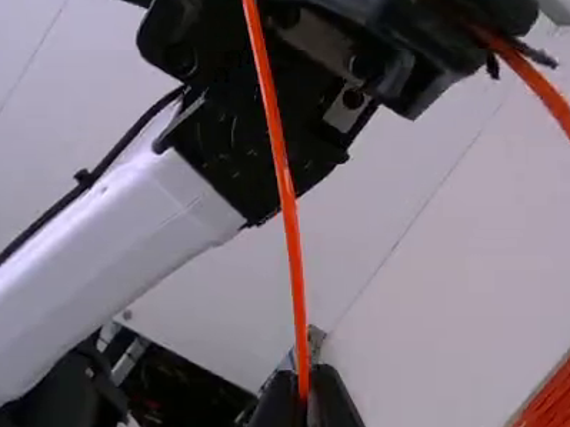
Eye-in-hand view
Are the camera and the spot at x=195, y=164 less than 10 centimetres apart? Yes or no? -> No.
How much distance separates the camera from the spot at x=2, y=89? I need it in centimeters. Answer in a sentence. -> It's 75.9 centimetres away.
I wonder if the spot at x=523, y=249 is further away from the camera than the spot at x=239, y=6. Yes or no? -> Yes.
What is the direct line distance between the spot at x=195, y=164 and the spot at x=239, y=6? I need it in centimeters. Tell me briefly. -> Somewhere around 11.1 centimetres.
